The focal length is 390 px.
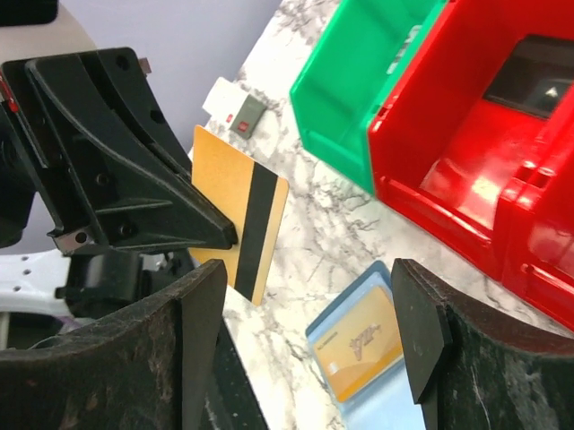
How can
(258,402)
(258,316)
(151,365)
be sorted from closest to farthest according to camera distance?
(151,365), (258,402), (258,316)

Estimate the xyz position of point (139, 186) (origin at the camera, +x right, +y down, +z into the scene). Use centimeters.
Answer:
(-7.4, -1.4, 20.6)

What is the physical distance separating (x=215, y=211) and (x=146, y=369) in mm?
111

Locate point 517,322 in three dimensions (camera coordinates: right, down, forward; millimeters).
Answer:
(51, 24, 80)

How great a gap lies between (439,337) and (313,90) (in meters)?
0.316

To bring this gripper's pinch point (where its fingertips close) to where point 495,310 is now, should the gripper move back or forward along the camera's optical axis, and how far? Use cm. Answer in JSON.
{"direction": "back", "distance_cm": 6.0}

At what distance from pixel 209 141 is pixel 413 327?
115 mm

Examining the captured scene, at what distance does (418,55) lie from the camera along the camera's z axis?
0.258 m

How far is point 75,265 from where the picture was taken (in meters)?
0.443

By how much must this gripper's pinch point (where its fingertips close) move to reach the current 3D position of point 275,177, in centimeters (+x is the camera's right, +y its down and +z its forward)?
(-1.3, -3.4, 1.0)

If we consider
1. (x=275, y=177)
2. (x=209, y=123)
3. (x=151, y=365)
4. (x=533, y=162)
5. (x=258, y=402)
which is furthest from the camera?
(x=209, y=123)

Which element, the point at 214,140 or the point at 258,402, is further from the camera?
the point at 258,402

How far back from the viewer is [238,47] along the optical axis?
0.661 metres

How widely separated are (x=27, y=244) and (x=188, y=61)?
1.341ft

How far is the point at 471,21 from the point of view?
25.7cm

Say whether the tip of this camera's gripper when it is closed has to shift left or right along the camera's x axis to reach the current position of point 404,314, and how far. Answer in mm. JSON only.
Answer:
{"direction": "right", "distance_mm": 31}

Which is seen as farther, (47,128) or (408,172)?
(408,172)

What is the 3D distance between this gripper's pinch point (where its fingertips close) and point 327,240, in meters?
0.236

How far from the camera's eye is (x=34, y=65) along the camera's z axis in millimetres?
185

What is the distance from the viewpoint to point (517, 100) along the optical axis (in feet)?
0.890

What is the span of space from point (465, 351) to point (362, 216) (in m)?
0.289

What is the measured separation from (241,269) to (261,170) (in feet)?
0.199

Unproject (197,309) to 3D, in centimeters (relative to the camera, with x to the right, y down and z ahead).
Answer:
(-2.5, 2.7, 11.5)

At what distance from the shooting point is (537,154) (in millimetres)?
182

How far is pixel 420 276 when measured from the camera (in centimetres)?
11.6

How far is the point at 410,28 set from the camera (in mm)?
374

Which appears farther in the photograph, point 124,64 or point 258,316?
point 258,316
